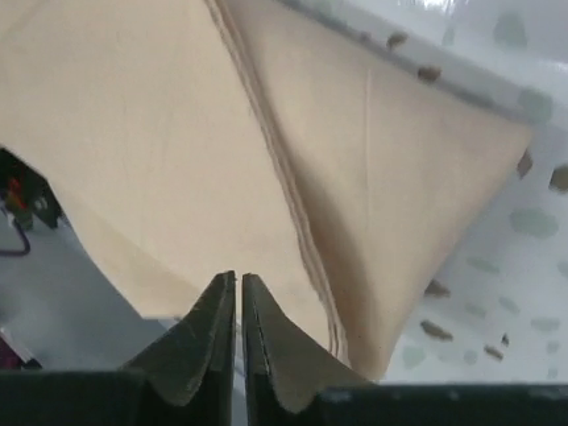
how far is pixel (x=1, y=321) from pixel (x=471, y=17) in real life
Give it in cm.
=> About 91.2 centimetres
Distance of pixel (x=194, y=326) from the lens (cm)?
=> About 9.8 centimetres
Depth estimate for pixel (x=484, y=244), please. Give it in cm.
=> About 25.6 centimetres
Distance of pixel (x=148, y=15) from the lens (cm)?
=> About 22.6 centimetres
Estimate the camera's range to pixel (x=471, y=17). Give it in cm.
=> About 21.0 centimetres
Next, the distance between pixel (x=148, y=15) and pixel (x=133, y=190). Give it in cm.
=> About 9.0 centimetres
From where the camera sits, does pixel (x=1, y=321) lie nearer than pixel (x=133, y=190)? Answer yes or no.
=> No
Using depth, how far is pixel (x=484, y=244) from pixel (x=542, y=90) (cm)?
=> About 7.9 centimetres
